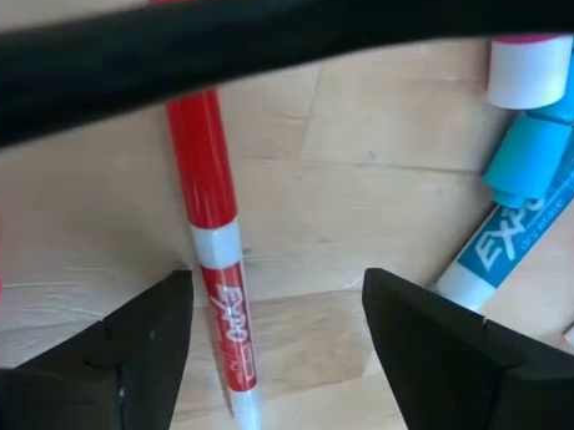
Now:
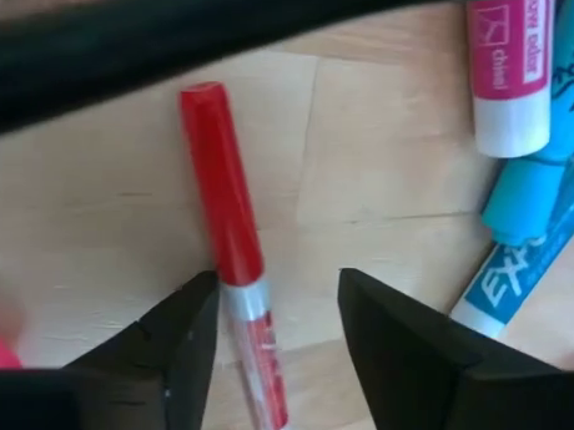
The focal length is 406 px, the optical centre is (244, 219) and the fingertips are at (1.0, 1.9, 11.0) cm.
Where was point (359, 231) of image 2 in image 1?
[362, 175]
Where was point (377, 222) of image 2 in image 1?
[380, 168]
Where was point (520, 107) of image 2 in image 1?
[540, 54]
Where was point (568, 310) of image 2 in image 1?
[548, 288]
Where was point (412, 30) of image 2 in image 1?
out of view
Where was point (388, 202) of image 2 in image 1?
[393, 148]
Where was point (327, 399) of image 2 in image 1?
[314, 355]
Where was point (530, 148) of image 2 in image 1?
[545, 100]
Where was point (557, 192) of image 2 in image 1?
[561, 156]
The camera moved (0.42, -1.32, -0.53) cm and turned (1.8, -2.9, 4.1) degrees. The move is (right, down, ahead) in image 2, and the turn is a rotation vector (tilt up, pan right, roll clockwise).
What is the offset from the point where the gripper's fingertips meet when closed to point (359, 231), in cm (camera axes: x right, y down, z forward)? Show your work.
In image 1: (362, 175)
Lens distortion: small
Without the rotation = (362, 175) rotated by (-1.8, 2.9, -4.1) degrees = (381, 178)
Disparity in y = 178 − 231 = -53 px
Pixels from centre = 178 − 219 = -41 px
Depth = (focal length × move down − pixels from centre × move ahead) / disparity = (406 × (-1.32) − (-41) × (-0.53)) / (-53) = (-535.92 − 21.73) / (-53) = -557.65 / (-53) = 10.5 cm
Right of the camera = (x − centre x) × depth / focal length = (359 − 244) × 10.5 / 406 = 3.0 cm
Down from the camera = (y − centre y) × depth / focal length = (231 − 219) × 10.5 / 406 = 0.3 cm
Offset = (right, down, depth) − fingertips = (3.0, 0.3, 10.5) − (1.0, 1.9, 11.0) = (2.0, -1.6, -0.5) cm
Between the fingers? maybe
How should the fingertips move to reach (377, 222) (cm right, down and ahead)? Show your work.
In image 1: (380, 168)
Lens distortion: small
Without the rotation = (380, 168) rotated by (-1.8, 2.9, -4.1) degrees = (399, 170)
Disparity in y = 170 − 222 = -52 px
Pixels from centre = 170 − 219 = -49 px
Depth = (focal length × move down − pixels from centre × move ahead) / disparity = (406 × (-1.32) − (-49) × (-0.53)) / (-52) = (-535.92 − 25.97) / (-52) = -561.89 / (-52) = 10.8 cm
Right of the camera = (x − centre x) × depth / focal length = (377 − 244) × 10.8 / 406 = 3.5 cm
Down from the camera = (y − centre y) × depth / focal length = (222 − 219) × 10.8 / 406 = 0.1 cm
Offset = (right, down, depth) − fingertips = (3.5, 0.1, 10.8) − (1.0, 1.9, 11.0) = (2.5, -1.8, -0.2) cm
Between the fingers? maybe
